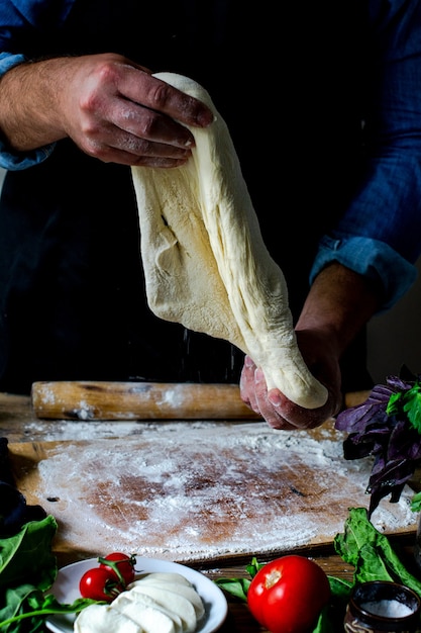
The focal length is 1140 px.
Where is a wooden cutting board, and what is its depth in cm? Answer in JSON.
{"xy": [200, 491], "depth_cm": 120.8}
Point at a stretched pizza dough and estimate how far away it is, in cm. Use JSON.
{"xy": [219, 258], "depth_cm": 112.7}
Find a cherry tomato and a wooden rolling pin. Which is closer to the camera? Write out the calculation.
Cherry tomato: at (100, 584), depth ≈ 94.7 cm
Wooden rolling pin: at (138, 401), depth ≈ 143.1 cm
Depths: 94.7 < 143.1
Answer: cherry tomato
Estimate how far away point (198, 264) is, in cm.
117.4
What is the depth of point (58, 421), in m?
1.432
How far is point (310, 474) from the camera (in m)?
1.259
